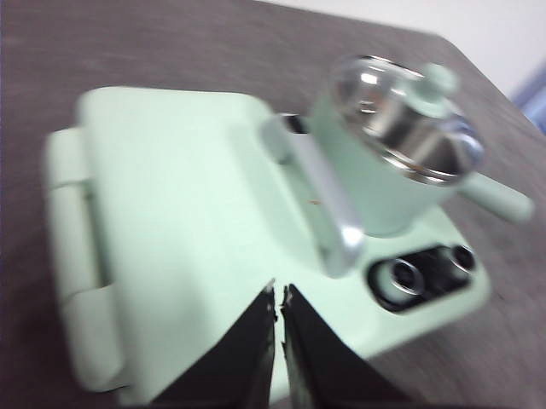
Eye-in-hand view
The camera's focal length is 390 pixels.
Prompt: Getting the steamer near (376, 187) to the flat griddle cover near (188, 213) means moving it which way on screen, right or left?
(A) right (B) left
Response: B

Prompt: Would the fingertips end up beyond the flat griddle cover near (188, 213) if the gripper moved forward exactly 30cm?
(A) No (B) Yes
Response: B

